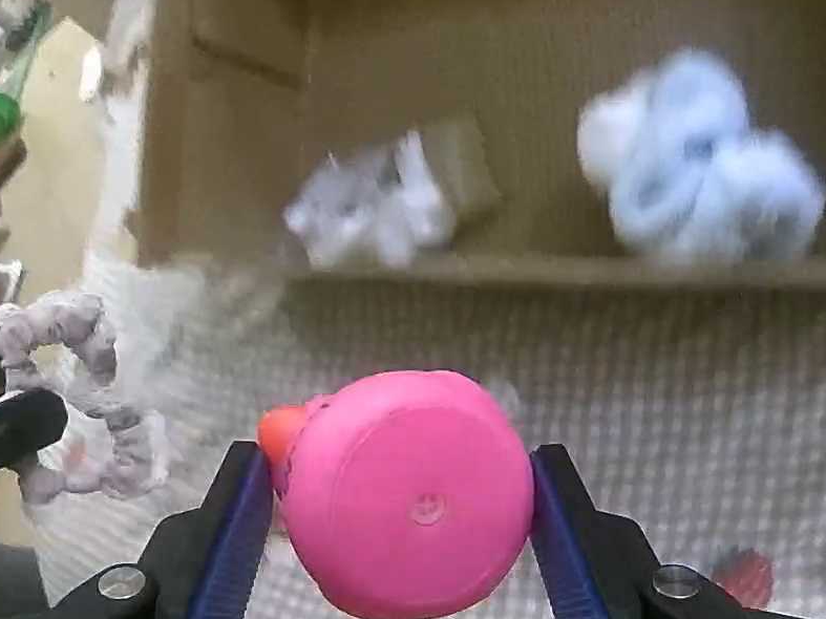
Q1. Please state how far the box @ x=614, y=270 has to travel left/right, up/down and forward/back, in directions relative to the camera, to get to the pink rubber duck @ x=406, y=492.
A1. left: 55 millimetres; down: 37 millimetres; back: 68 millimetres

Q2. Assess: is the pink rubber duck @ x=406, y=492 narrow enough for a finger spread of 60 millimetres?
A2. yes

